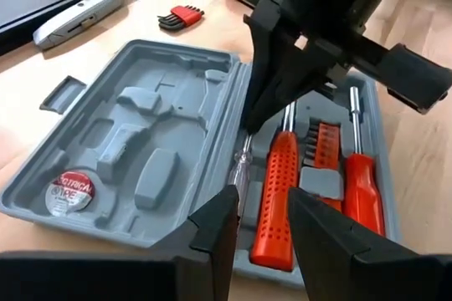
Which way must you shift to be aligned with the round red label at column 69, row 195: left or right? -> Left.
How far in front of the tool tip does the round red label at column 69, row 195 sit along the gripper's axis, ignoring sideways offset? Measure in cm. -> Roughly 7.4 cm.
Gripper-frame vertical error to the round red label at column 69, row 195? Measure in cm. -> Down by 3.9 cm.
